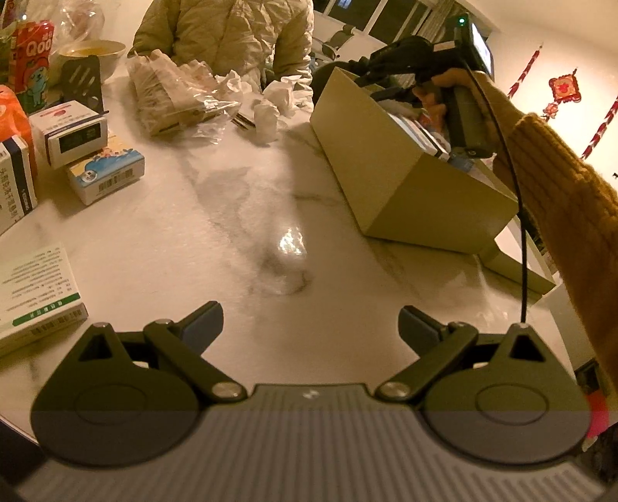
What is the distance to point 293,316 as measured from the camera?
0.203m

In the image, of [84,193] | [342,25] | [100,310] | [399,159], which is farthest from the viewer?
[342,25]

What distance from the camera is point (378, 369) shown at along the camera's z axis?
0.199 m

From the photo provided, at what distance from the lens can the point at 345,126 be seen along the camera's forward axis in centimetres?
35.4

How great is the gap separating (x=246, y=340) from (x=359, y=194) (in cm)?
20.7

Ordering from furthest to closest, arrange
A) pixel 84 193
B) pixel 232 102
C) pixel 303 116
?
pixel 303 116 > pixel 232 102 > pixel 84 193

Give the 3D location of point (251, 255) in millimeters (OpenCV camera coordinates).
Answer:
(-46, 13, 224)

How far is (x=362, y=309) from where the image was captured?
9.24 inches

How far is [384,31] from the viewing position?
12.190 feet

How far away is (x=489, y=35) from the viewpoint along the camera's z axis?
9.133 ft

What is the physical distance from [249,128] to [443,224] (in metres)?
0.281

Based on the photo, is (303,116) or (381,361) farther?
(303,116)

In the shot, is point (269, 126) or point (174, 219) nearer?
point (174, 219)

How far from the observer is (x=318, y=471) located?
3.8 centimetres

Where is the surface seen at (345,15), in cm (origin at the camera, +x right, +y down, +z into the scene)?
(56.3, -360.1, 355.1)

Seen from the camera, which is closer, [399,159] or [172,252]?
[172,252]

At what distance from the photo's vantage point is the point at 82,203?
177 millimetres

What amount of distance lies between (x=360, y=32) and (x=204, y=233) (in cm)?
489.1

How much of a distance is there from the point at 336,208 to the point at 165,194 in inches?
7.25

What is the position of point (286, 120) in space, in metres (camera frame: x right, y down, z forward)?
(-0.040, -0.197, 0.448)

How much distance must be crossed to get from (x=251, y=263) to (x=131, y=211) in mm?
108

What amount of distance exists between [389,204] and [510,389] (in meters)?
0.239

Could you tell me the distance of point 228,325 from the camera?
0.175 m
